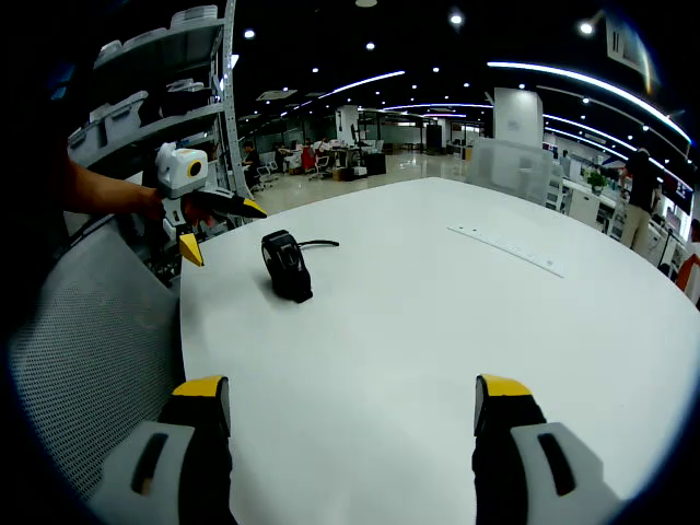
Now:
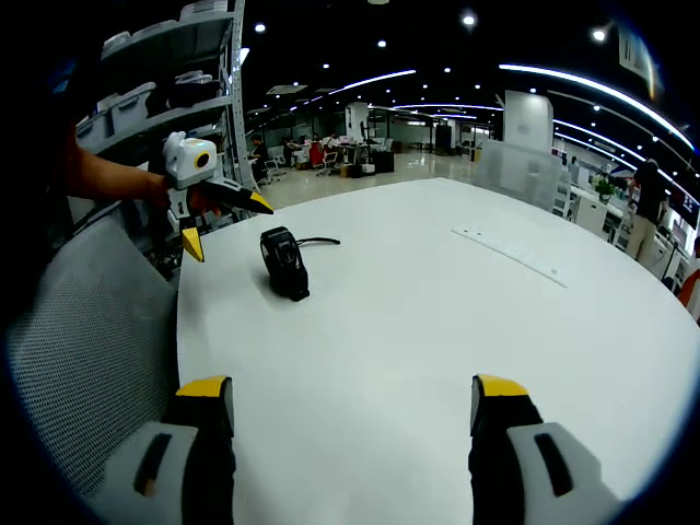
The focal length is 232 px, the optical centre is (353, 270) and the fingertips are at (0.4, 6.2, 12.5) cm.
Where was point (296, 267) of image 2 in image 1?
[299, 269]
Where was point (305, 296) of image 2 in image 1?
[308, 297]
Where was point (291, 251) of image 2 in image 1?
[293, 253]
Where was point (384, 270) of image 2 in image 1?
[384, 269]
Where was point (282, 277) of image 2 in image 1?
[285, 279]
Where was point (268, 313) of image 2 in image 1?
[270, 315]
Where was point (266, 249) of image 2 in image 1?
[267, 253]
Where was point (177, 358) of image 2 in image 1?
[183, 364]
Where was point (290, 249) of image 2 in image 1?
[292, 252]
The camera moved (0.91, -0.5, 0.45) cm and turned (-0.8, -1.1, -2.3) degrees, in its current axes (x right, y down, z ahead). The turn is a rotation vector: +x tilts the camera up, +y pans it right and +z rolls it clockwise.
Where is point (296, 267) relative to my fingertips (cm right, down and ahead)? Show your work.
In image 1: (299, 269)
Lens distortion: small
Without the rotation = (299, 269) rotated by (0.8, 1.1, 2.3) degrees = (304, 264)
Disparity in x = 304 − 296 = 8 px, too small to triangulate
Depth ≈ 31.6 cm
Right of the camera = (x − centre x) × depth ÷ focal length = (296 − 353) × 31.6 ÷ 232 = -7.8 cm
Down from the camera = (y − centre y) × depth ÷ focal length = (267 − 270) × 31.6 ÷ 232 = -0.4 cm
From the fingertips = (right, down, depth) − fingertips = (-7.8, -0.4, 31.6) − (0.4, 6.2, 12.5) = (-8.2, -6.6, 19.1) cm
Between the fingers? no
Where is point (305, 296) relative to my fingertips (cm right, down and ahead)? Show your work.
In image 1: (308, 297)
Lens distortion: small
Without the rotation = (308, 297) rotated by (0.8, 1.1, 2.3) degrees = (312, 292)
Disparity in x = 312 − 305 = 7 px, too small to triangulate
Depth ≈ 32.3 cm
Right of the camera ≈ -6.9 cm
Down from the camera ≈ 3.7 cm
From the fingertips = (right, down, depth) − fingertips = (-6.9, 3.7, 32.3) − (0.4, 6.2, 12.5) = (-7.3, -2.5, 19.8) cm
Between the fingers? no
